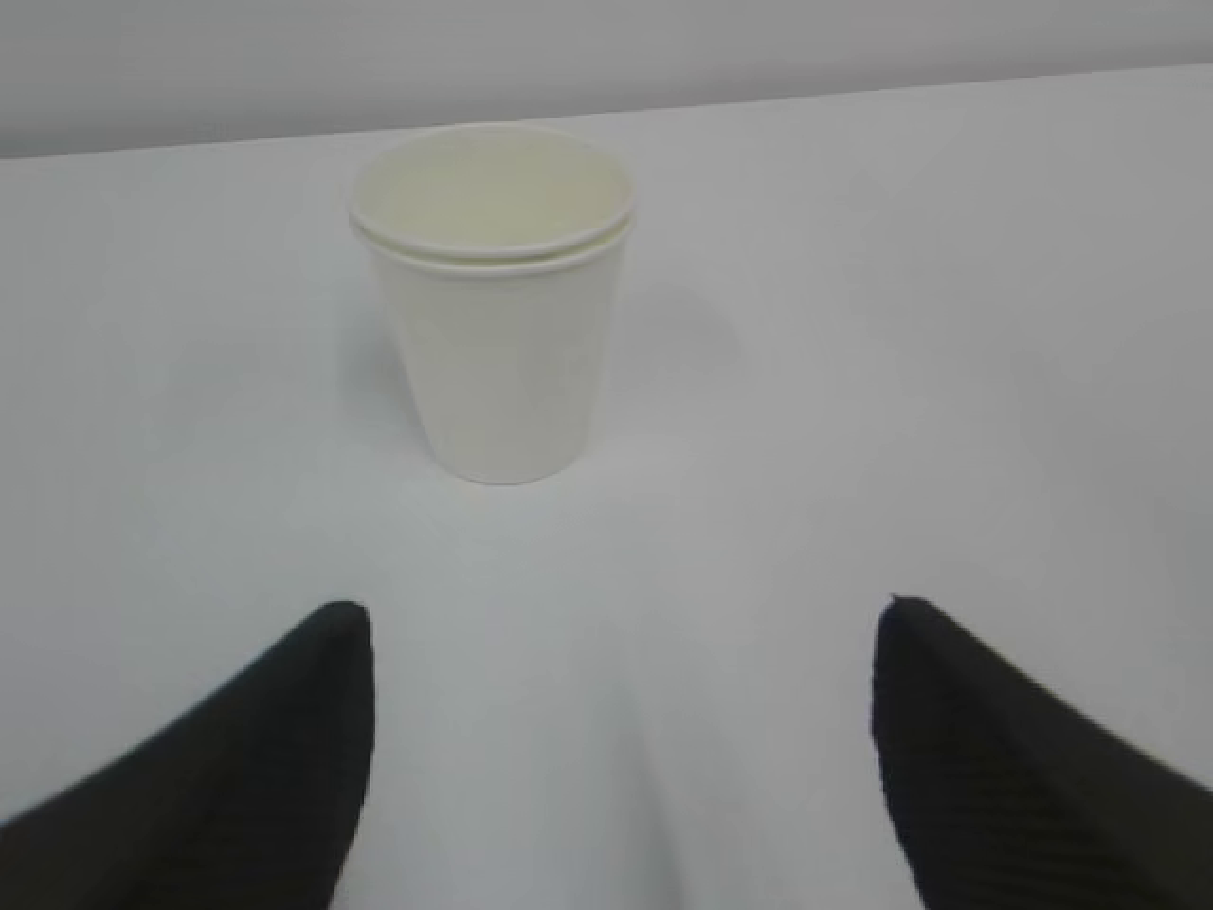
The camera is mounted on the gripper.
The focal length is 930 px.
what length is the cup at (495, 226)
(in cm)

10.0 centimeters

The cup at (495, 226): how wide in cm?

6.2 centimeters

